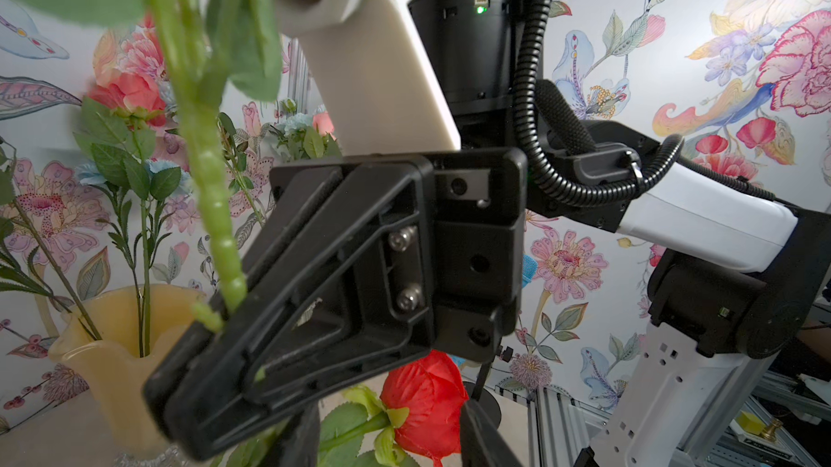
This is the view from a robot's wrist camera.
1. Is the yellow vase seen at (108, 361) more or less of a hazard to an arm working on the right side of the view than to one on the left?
Less
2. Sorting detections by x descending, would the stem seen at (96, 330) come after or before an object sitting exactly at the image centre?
After
